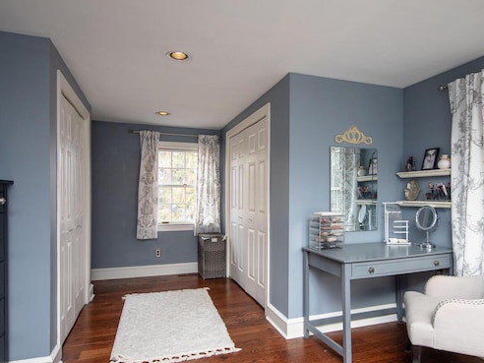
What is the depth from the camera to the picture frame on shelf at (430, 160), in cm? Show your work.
Edge pixels: (432, 148), (428, 169)
Actual size parallel to the image plane ≈ 20.8 cm
Size in the image = sqrt((432 - 428)^2 + (169 - 148)^2) = 21 px
Focal length ≈ 340 px
Depth = focal length * actual size / size in the image = 340 * 20.8 / 21 = 336.8 cm
